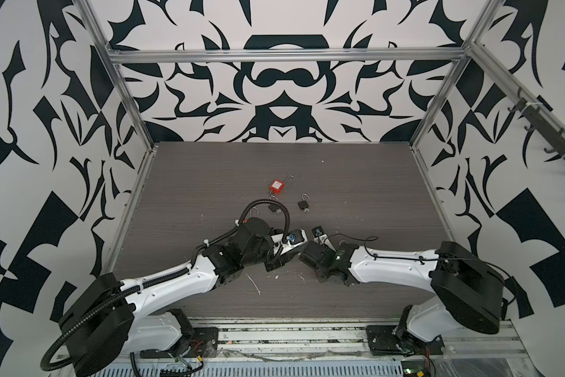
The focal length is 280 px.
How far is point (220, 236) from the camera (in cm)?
65.1
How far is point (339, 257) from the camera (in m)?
0.64
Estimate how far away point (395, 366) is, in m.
0.72
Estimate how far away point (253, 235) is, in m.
0.61
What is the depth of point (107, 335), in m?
0.40
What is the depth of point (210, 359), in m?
0.72
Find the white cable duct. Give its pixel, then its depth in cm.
(305, 369), 71.7 cm
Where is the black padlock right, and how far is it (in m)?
(303, 204), 1.044 m
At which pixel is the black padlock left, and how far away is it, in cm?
(274, 206), 103.3 cm
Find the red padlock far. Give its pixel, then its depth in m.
(276, 186), 1.077 m
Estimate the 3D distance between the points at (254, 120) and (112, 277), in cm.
85.6
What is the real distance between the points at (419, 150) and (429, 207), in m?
0.34
